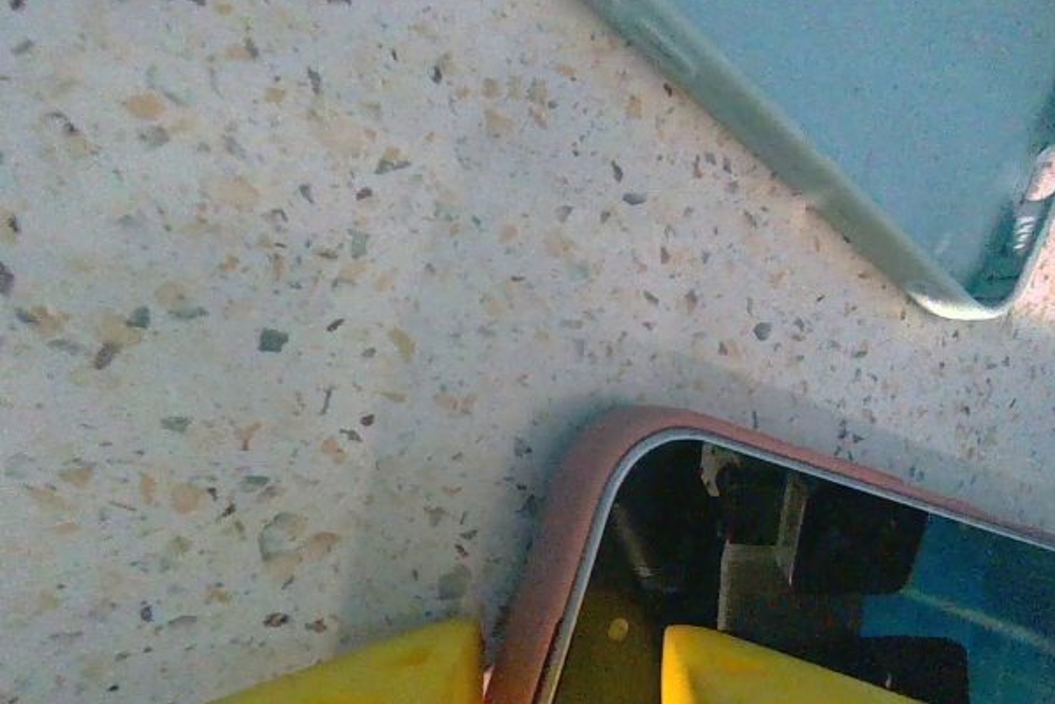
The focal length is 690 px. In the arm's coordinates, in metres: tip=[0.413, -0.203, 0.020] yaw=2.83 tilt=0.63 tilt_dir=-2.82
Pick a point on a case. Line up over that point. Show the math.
Case: at (880, 113)
Going straight down, the gripper lands at: (571, 662)
Gap right in the image ≈ 0.062 m
Gap up in the image ≈ 0.082 m
Image right, in the arm's axes = (cos(yaw), sin(yaw)) = (cos(2.83), sin(2.83)) = (-0.952, 0.307)
Image up, in the arm's axes = (-sin(yaw), cos(yaw)) = (-0.307, -0.952)
Move = gap right · image right + gap up · image up = 0.062 · (-0.952, 0.307) + 0.082 · (-0.307, -0.952) = (-0.084, -0.059) m
Target = tip + move = (0.413, -0.203) + (-0.084, -0.059) = (0.329, -0.262) m
Length of the move = √((-0.084)² + (-0.059)²) = 0.103 m
Lined up already (within 0.02 m)? 0.103 ≥ 0.02, so no
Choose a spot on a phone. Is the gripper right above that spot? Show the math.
Phone: at (844, 590)
Going straight down, the gripper lands at: (571, 662)
Gap right in the image ≈ 0.055 m
Gap up in the image ≈ 0.000 m
Image right, in the arm's axes = (cos(yaw), sin(yaw)) = (cos(2.83), sin(2.83)) = (-0.952, 0.307)
Image up, in the arm's axes = (-sin(yaw), cos(yaw)) = (-0.307, -0.952)
Move = gap right · image right + gap up · image up = 0.055 · (-0.952, 0.307) + 0.000 · (-0.307, -0.952) = (-0.052, 0.017) m
Target = tip + move = (0.413, -0.203) + (-0.052, 0.017) = (0.361, -0.186) m
Length of the move = √((-0.052)² + 0.017²) = 0.055 m
Lined up (within 0.02 m)? 0.055 ≥ 0.02, so no
